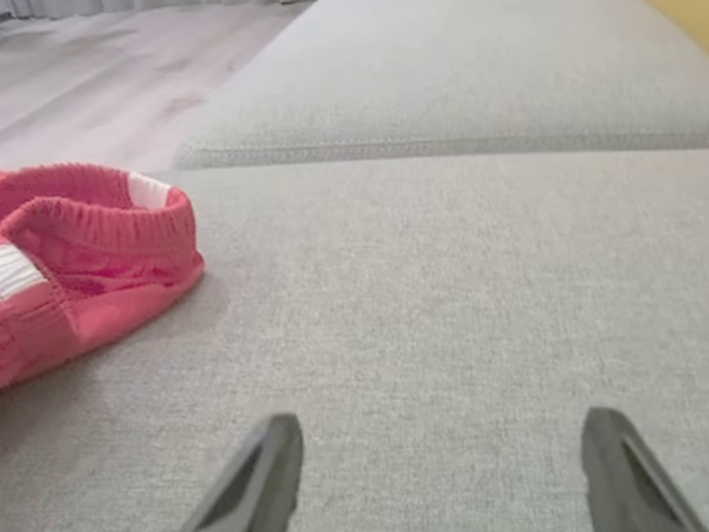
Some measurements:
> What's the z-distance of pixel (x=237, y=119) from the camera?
69.0cm
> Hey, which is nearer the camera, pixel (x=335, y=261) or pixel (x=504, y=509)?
Pixel (x=504, y=509)
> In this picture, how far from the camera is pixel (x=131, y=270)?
27.8cm
